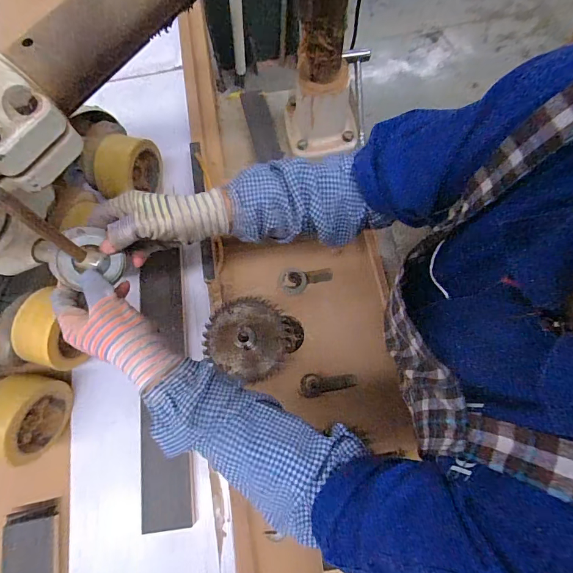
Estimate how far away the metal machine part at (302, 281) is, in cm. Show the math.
Edge pixels: (280, 281), (332, 278)
Actual size ≈ 9.1 cm
Apparent size = √((332 − 280)² + (281 − 278)²) = 52 px
Focal length ≈ 360 px
Distance = focal length × actual size / apparent size = 360 × 9.1 / 52 = 63.0 cm
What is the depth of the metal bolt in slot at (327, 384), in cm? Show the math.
Edge pixels: (299, 387), (356, 380)
Actual size ≈ 9.2 cm
Apparent size = √((356 − 299)² + (387 − 380)²) = 57 px
Distance = focal length × actual size / apparent size = 360 × 9.2 / 57 = 58.1 cm
